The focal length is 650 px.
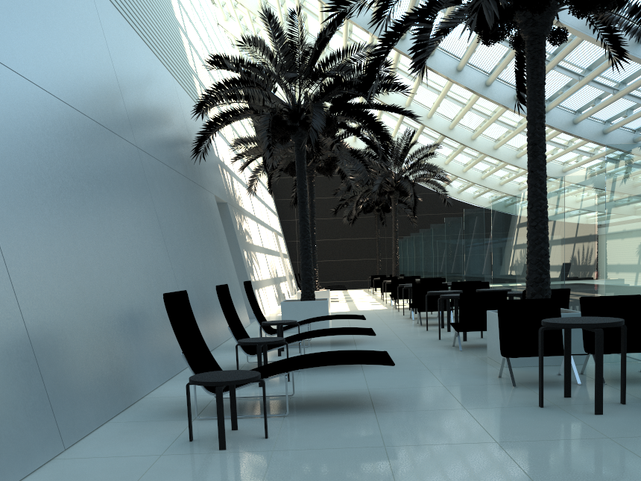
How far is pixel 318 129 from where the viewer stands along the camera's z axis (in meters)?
12.6

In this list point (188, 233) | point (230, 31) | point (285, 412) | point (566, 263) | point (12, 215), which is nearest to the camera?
point (12, 215)

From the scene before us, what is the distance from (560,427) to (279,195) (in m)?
34.7

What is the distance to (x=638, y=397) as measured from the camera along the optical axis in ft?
19.2

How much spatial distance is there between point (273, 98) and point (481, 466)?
121 feet

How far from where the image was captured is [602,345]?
5288mm

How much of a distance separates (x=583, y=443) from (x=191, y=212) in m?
9.50

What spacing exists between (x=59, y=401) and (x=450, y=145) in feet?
86.0

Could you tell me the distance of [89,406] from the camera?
553cm

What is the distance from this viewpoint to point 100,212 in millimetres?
7445

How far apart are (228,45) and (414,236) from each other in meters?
15.6

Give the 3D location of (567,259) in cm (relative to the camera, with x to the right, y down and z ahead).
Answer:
(403, 32, 1061)

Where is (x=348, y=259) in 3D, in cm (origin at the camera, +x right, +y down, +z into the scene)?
(166, 113, 3889)

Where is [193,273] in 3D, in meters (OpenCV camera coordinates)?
(-2.19, 0.57, 11.28)

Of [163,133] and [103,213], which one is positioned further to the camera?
[163,133]

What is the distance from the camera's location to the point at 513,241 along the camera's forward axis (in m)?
13.6

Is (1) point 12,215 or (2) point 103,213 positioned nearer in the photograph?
(1) point 12,215

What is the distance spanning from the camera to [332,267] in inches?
1530

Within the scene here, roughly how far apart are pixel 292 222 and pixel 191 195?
1013 inches

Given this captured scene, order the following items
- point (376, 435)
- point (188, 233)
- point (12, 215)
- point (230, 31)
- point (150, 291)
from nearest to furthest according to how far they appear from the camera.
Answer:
point (376, 435)
point (12, 215)
point (150, 291)
point (188, 233)
point (230, 31)

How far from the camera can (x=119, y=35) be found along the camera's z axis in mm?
11085

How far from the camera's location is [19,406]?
4.42 metres

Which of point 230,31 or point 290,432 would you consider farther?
point 230,31
